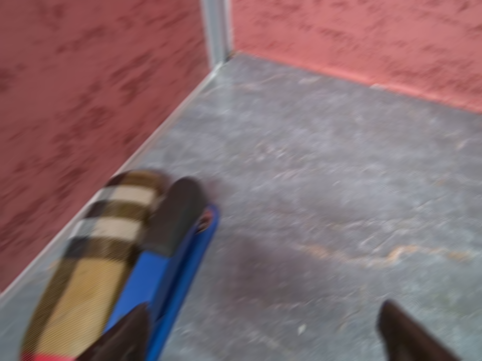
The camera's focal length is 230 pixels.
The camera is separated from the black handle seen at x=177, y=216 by 180mm.
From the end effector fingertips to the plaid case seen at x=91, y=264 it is 155mm.
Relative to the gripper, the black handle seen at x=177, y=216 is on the left.
